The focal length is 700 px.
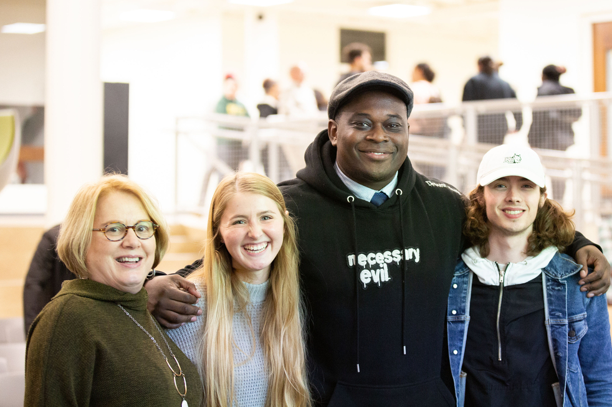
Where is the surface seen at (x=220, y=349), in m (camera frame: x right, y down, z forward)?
(-0.25, 0.43, 2.09)

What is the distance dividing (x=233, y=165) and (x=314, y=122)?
1.25 metres

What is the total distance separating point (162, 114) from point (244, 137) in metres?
7.14

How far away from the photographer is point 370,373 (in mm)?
2240

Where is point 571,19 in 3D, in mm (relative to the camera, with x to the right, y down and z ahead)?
(3693, -2565, 9806)

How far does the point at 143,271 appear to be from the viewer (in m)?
1.86

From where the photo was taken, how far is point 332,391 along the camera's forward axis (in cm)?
225

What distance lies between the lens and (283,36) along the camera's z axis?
13413 mm

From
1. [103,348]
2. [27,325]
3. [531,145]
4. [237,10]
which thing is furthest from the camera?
[237,10]

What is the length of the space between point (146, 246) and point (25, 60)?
6198 mm

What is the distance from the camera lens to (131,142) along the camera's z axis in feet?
41.1

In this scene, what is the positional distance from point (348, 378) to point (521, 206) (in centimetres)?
79

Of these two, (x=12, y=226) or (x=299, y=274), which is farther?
(x=12, y=226)

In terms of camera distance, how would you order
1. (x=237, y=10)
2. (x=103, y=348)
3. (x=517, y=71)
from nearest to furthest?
(x=103, y=348) → (x=517, y=71) → (x=237, y=10)

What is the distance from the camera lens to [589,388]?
7.58 ft

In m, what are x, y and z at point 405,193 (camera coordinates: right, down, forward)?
(0.34, -0.03, 2.39)

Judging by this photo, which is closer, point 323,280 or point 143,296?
point 143,296

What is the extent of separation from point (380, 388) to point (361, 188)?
66cm

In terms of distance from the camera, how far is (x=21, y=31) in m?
7.23

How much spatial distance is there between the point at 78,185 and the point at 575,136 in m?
3.96

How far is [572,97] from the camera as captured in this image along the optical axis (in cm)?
578

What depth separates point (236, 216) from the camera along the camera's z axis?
2168 mm

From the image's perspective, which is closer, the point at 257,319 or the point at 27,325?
the point at 257,319
